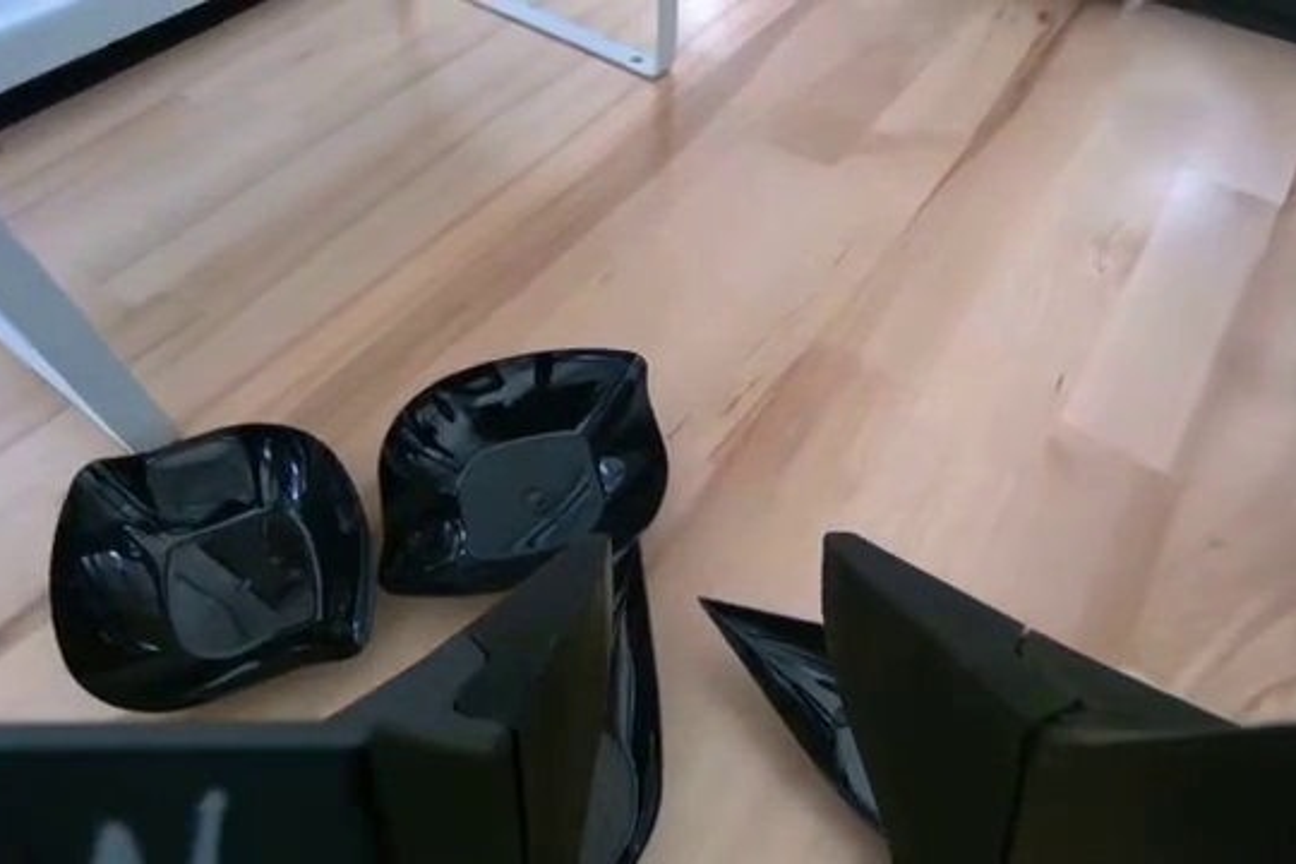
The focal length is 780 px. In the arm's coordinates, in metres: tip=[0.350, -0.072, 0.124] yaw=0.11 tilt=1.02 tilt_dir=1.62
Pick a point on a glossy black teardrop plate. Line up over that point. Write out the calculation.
Glossy black teardrop plate: at (210, 572)
Spot straight below the gripper: (650, 800)
Error right in the picture ≈ -0.132 m
Error up in the picture ≈ 0.059 m
Picture right, in the arm's axes = (cos(yaw), sin(yaw)) = (cos(0.11), sin(0.11)) = (0.994, 0.110)
Picture up, in the arm's axes = (-sin(yaw), cos(yaw)) = (-0.110, 0.994)
Move = error right × picture right + error up × picture up = -0.132 × (0.994, 0.110) + 0.059 × (-0.110, 0.994) = (-0.138, 0.044) m
Target = tip + move = (0.350, -0.072) + (-0.138, 0.044) = (0.212, -0.028) m
Distance to move = √((-0.138)² + 0.044²) = 0.145 m
Lined up before the move (within 0.02 m)? 0.145 ≥ 0.02, so no
